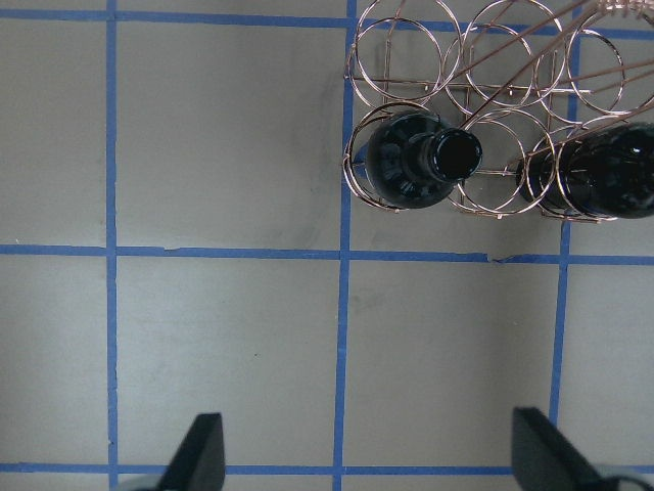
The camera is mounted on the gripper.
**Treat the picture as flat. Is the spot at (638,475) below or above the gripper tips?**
In the picture, the spot at (638,475) is below the gripper tips.

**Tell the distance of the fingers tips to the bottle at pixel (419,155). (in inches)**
I estimate 6.4 inches.

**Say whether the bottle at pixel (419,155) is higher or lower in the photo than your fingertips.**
The bottle at pixel (419,155) is higher in the photo.

